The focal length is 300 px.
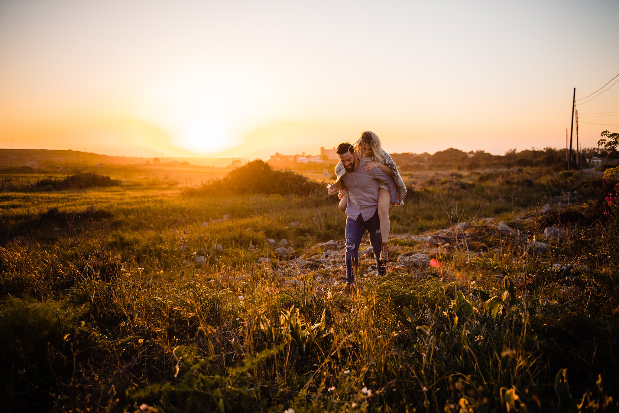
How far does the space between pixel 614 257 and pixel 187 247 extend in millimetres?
6846

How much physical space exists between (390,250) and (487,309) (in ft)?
12.8

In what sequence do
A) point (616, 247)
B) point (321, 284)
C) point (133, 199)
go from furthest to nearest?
point (133, 199) > point (321, 284) > point (616, 247)

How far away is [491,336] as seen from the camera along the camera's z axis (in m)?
2.22

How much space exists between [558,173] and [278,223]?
24.1 metres

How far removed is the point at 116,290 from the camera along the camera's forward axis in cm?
332

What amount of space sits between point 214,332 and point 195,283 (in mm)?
856

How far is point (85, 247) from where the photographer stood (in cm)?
638

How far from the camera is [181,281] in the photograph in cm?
389

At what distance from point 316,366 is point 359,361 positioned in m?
0.41

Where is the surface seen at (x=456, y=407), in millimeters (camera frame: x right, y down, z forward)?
(829, 1134, 1706)

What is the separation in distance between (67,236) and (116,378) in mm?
7276

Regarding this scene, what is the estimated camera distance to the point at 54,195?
16031 millimetres

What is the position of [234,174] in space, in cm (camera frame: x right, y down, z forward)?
(-480, -208, 1950)

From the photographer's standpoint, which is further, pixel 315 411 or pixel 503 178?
pixel 503 178

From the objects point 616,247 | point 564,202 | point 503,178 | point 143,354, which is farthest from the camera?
point 503,178

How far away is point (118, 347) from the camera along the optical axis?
251 cm

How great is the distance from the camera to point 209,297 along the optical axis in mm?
3135

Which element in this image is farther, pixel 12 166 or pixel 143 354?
pixel 12 166

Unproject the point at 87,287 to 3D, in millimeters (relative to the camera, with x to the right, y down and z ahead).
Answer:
(-2512, 919, 3418)

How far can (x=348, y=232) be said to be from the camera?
4168mm

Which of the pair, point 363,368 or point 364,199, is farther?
point 364,199

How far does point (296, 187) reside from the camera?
1769 centimetres
